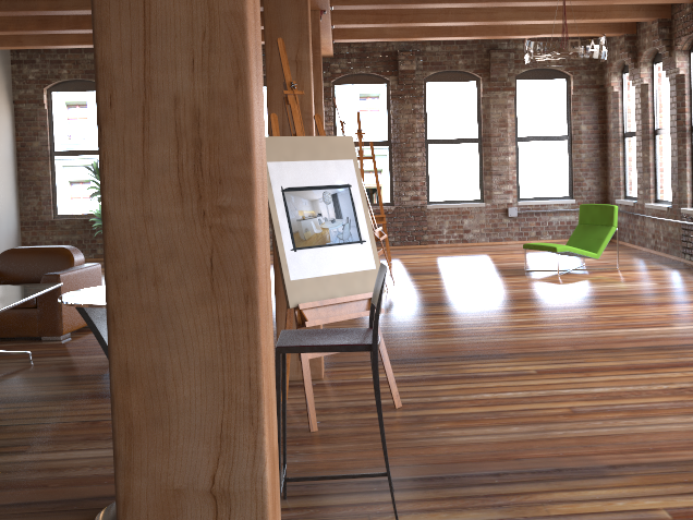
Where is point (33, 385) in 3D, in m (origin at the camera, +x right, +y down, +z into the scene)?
(-2.07, 0.82, 6.66)

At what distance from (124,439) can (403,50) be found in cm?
1388

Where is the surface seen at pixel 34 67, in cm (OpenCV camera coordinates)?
(-480, -299, 1522)

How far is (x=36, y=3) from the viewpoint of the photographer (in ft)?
34.2

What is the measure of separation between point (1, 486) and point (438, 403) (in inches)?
91.8

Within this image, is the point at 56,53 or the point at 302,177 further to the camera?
the point at 56,53

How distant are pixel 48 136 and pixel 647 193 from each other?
9.23 meters

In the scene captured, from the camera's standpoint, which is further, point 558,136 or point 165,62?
point 558,136

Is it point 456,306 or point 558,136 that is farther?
point 558,136

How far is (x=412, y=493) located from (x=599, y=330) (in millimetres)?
3907

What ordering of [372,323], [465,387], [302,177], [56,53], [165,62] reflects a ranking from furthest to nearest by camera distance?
1. [56,53]
2. [465,387]
3. [302,177]
4. [372,323]
5. [165,62]

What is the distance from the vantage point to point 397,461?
458 centimetres

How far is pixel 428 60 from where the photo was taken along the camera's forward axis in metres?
15.2

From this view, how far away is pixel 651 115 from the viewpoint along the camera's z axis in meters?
13.4

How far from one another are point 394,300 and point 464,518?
6.02m

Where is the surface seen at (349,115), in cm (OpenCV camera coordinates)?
(4, -234, 1554)

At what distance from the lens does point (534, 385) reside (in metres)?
5.92

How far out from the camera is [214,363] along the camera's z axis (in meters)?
1.90

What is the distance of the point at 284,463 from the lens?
13.6 feet

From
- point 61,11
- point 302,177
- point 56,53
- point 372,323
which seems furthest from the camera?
point 56,53

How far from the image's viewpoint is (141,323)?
189 cm

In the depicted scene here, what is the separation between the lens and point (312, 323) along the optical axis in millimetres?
5193
